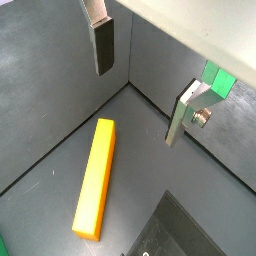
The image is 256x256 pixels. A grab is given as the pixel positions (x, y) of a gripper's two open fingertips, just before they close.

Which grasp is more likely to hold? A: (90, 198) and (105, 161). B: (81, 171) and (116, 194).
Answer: B

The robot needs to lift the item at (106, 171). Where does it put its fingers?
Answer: [[82, 174], [116, 183]]

